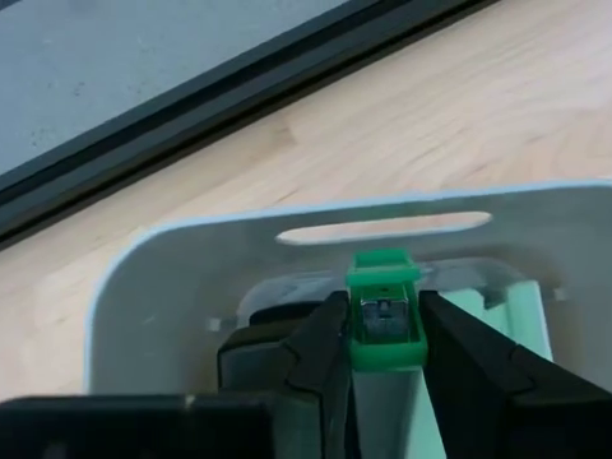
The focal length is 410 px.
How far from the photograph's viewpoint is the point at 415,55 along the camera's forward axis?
18.0 centimetres

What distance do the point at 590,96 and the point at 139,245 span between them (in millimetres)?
184

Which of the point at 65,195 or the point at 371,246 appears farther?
the point at 65,195

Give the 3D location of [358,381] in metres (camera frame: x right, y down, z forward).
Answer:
(0.017, 0.049, 0.131)

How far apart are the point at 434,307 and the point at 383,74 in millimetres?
125

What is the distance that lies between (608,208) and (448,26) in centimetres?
12.7

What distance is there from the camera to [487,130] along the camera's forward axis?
17.0 centimetres

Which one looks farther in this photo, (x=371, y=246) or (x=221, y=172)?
(x=221, y=172)

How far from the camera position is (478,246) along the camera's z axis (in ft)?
0.410

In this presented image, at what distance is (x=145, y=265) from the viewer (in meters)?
0.103

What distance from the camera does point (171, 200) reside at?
7.29 inches

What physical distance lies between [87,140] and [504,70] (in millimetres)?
178

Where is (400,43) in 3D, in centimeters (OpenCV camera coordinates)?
(4.2, -8.2, 18.0)

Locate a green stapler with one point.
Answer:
(381, 319)

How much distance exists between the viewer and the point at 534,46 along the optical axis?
173mm

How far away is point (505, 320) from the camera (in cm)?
12.6

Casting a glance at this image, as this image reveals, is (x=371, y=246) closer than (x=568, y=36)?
Yes

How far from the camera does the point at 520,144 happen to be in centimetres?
16.7
